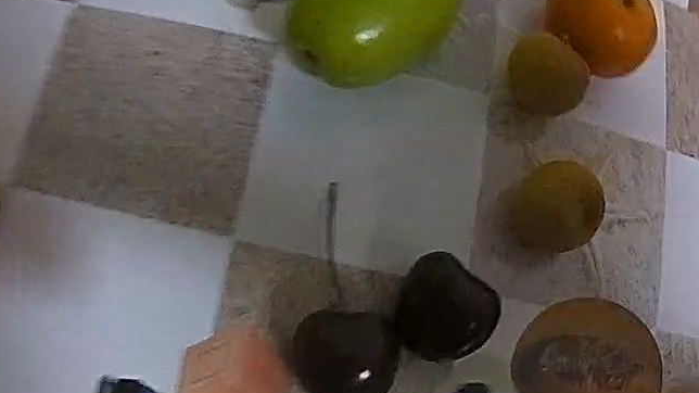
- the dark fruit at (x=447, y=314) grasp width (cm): 3
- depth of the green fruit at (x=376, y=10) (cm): 17
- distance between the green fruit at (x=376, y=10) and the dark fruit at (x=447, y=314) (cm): 8
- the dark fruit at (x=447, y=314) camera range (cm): 16
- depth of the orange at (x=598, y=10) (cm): 18
